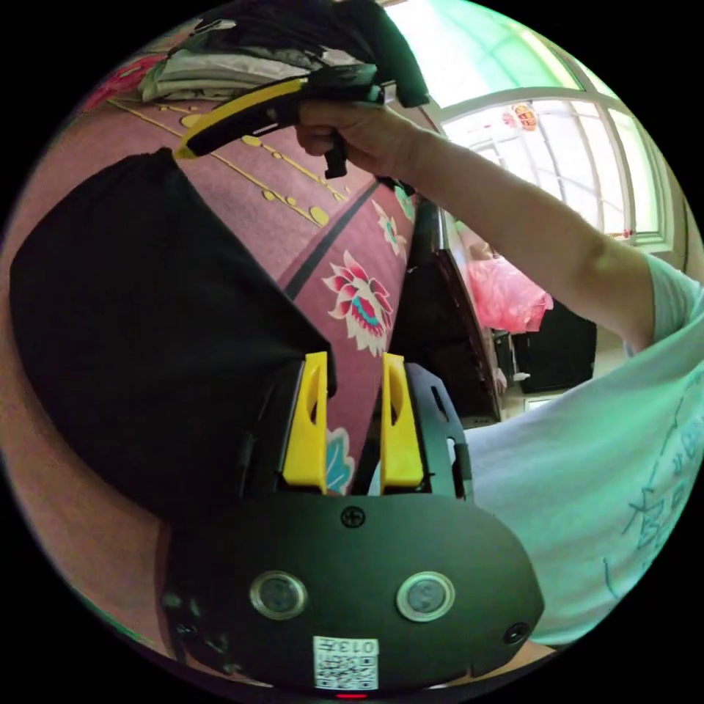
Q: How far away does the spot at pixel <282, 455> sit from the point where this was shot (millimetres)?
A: 67 mm.
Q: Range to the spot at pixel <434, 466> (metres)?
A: 0.06 m.
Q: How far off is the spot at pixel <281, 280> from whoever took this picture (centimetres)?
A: 20 cm.
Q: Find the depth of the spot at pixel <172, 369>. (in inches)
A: 5 in.
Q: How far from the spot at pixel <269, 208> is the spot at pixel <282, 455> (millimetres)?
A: 260 mm.
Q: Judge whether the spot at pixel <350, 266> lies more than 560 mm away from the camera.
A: No.
